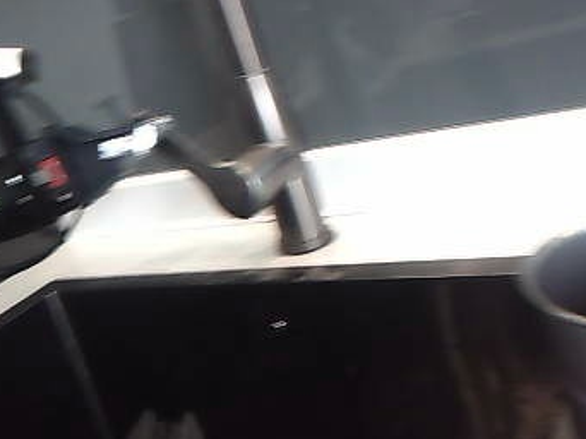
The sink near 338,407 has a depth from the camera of 0.54 m.
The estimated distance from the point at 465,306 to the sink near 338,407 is 0.12 m.
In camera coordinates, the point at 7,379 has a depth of 0.63 m.
